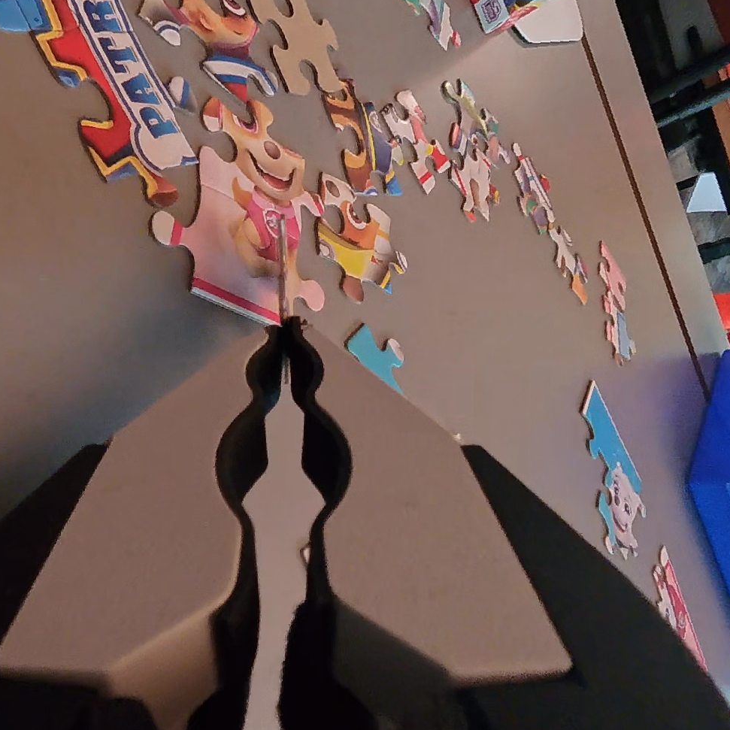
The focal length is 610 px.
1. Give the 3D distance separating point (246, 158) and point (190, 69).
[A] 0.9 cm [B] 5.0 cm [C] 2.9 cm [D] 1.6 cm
[C]
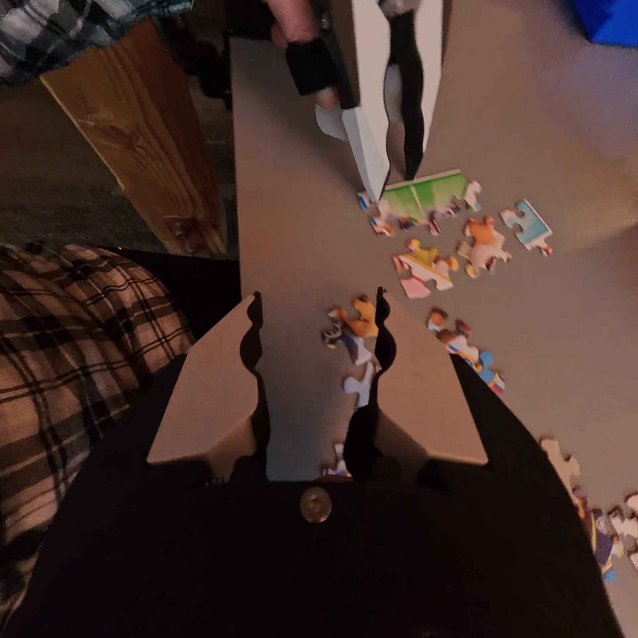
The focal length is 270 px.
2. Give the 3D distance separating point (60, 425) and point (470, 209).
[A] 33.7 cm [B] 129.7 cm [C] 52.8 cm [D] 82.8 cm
[A]
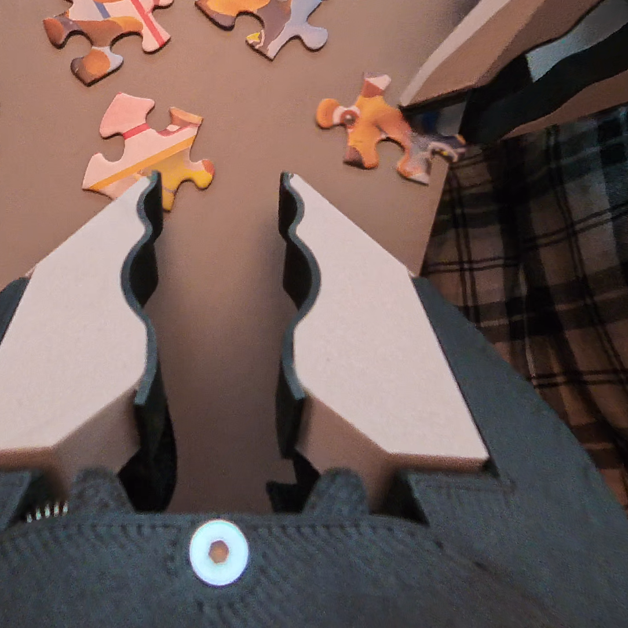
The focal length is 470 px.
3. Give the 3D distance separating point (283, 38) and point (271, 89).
2.1 cm
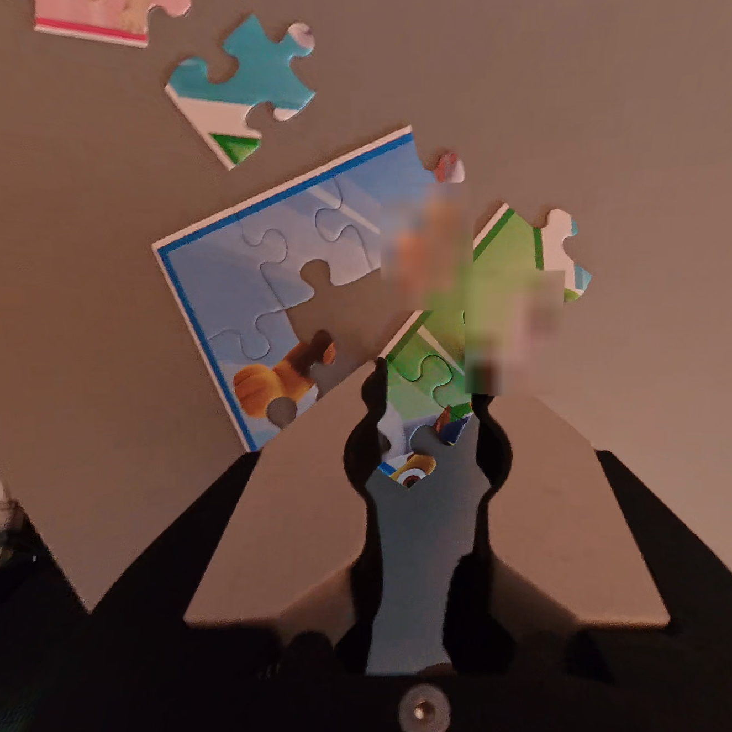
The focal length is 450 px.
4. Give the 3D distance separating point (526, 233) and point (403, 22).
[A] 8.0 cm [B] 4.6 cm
[A]
